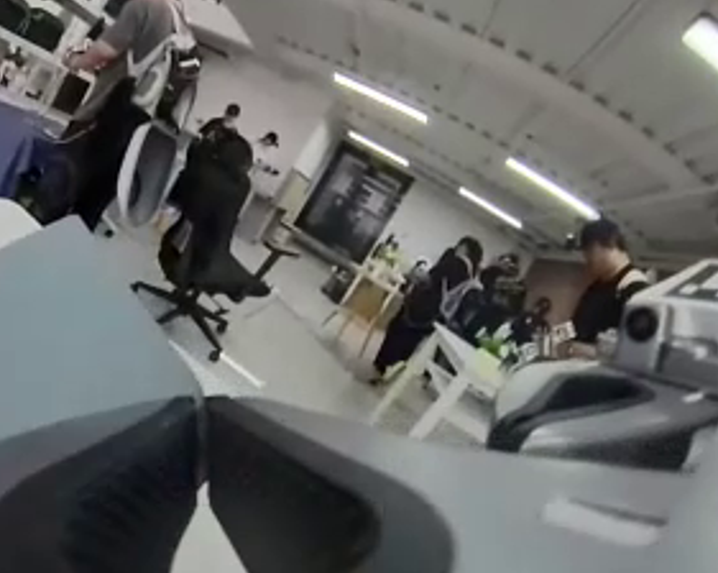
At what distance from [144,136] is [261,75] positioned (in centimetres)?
418.3

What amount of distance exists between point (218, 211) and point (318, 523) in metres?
1.684

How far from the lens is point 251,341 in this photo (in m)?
2.599

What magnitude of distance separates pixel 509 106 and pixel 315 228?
302.4 centimetres

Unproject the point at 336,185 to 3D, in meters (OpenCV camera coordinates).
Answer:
(-0.292, -1.487, 5.758)

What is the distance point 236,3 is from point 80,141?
351.6cm

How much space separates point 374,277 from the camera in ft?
12.279

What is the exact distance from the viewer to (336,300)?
5604 mm

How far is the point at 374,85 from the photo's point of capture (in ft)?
13.883

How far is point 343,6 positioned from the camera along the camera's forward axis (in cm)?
302.1

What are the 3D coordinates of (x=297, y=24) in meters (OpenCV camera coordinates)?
(-0.508, -3.113, 4.018)

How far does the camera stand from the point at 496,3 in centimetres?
245.1

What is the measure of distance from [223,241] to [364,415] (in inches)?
64.61

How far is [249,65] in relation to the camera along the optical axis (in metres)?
4.663

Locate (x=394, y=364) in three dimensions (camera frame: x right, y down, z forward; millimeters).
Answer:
(305, 641, 3413)

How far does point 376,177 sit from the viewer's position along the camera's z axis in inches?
233.07

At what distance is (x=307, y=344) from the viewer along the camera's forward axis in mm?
3251
